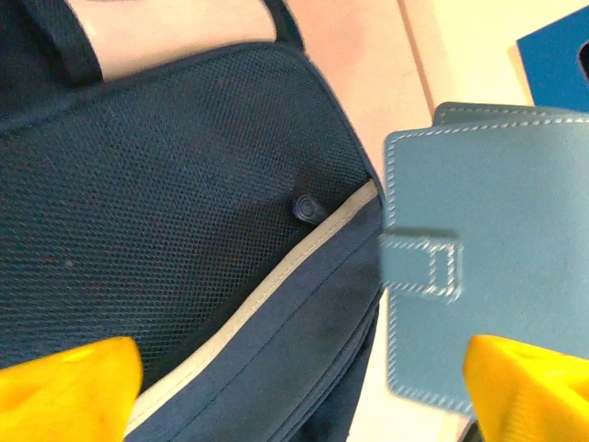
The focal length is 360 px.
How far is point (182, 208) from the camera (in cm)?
14.6
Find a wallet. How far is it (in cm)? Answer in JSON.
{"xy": [488, 267], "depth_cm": 12.6}
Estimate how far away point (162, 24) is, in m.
0.155
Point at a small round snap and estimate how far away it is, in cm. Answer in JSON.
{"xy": [306, 208], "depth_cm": 18.1}
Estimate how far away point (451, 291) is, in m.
0.131
